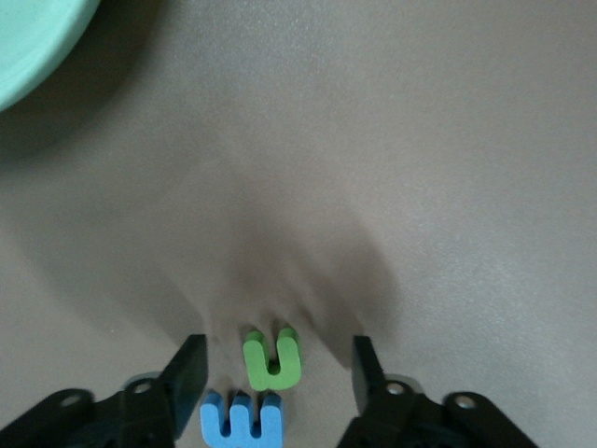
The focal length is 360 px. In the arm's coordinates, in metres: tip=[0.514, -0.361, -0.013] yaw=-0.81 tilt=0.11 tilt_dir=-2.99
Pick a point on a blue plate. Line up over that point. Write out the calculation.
Blue plate: pixel (32, 49)
Spot straight below the gripper: (278, 364)
Offset right in the picture ≈ -0.067 m
Offset up in the picture ≈ 0.127 m
Picture right, in the arm's axes = (cos(yaw), sin(yaw)) = (cos(-0.81), sin(-0.81)) = (0.689, -0.724)
Picture up, in the arm's axes = (-sin(yaw), cos(yaw)) = (0.724, 0.689)
Move = offset right × picture right + offset up × picture up = -0.067 × (0.689, -0.724) + 0.127 × (0.724, 0.689) = (0.046, 0.136) m
Goal = tip + move = (0.514, -0.361) + (0.046, 0.136) = (0.560, -0.225) m
Distance to move = √(0.046² + 0.136²) = 0.144 m
Lined up before the move (within 0.02 m)? 0.144 ≥ 0.02, so no
